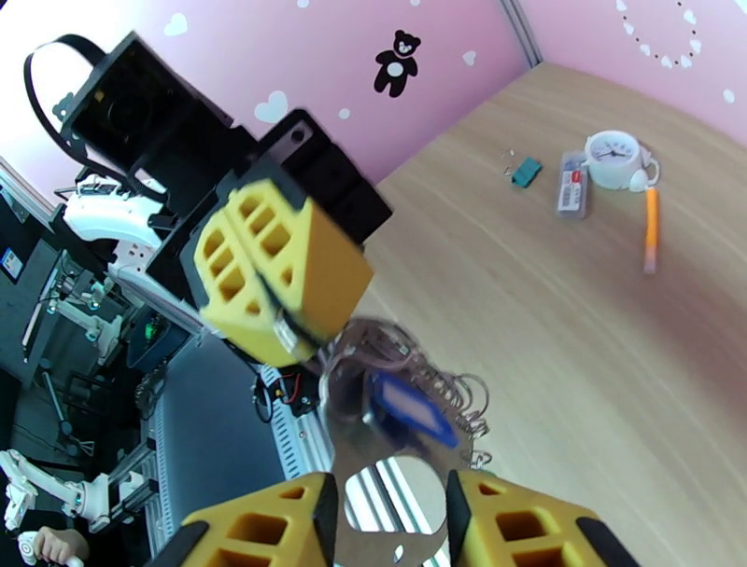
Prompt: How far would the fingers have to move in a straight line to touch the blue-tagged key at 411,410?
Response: 2.5 cm

